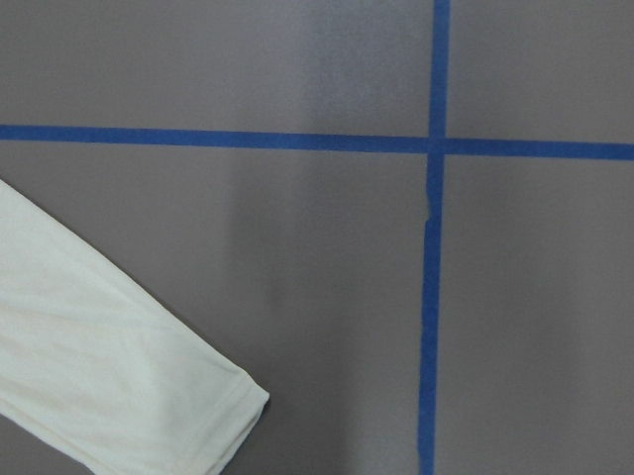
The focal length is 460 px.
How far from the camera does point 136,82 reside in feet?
0.961

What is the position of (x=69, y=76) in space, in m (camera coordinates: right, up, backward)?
(-0.161, 0.104, -0.296)

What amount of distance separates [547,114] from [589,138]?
0.093ft

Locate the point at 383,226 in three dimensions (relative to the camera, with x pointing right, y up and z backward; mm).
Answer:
(40, 6, -277)

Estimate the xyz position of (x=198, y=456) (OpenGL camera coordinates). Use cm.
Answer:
(-7.2, -13.3, -27.5)

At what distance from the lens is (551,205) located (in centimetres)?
27.0

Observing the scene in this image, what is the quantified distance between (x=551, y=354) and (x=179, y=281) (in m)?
0.226

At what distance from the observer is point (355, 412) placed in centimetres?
27.2

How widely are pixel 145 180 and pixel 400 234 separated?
6.42 inches

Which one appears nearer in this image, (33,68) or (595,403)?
(595,403)

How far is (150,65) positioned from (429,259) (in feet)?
0.703

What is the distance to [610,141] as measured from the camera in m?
0.270

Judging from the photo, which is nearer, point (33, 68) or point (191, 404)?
point (191, 404)

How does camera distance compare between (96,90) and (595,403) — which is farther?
(96,90)

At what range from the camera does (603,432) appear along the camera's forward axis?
0.859ft

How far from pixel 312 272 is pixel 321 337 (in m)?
0.040

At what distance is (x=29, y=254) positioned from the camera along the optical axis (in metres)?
0.291

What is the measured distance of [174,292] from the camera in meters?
0.285

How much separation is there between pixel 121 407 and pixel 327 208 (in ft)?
0.578

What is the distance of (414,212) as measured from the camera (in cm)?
27.6

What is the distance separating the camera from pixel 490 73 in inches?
10.90
